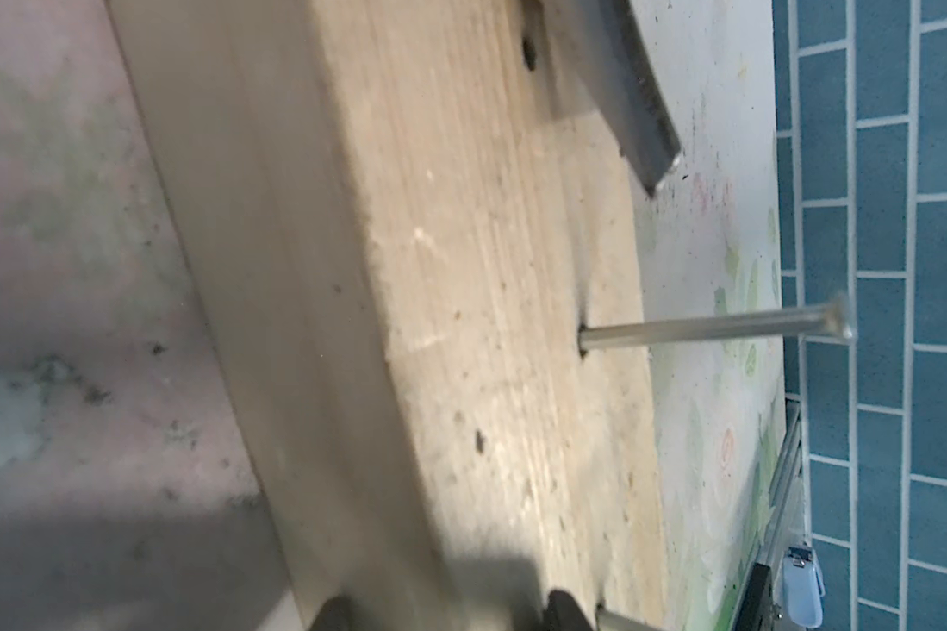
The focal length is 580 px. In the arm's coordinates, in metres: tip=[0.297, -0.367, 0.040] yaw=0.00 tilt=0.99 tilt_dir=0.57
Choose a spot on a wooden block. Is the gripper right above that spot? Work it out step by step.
Wooden block: at (404, 206)
Spot straight below the gripper: (446, 603)
Error right in the picture ≈ -0.024 m
Error up in the picture ≈ 0.057 m
Picture right, in the arm's axes = (cos(yaw), sin(yaw)) = (cos(0.00), sin(0.00)) = (1.000, 0.000)
Picture up, in the arm's axes = (-sin(yaw), cos(yaw)) = (0.000, 1.000)
Move = error right × picture right + error up × picture up = -0.024 × (1.000, 0.000) + 0.057 × (0.000, 1.000) = (-0.024, 0.057) m
Goal = tip + move = (0.297, -0.367) + (-0.024, 0.057) = (0.273, -0.310) m
Distance to move = √((-0.024)² + 0.057²) = 0.062 m
Lined up (within 0.02 m)? 0.062 ≥ 0.02, so no
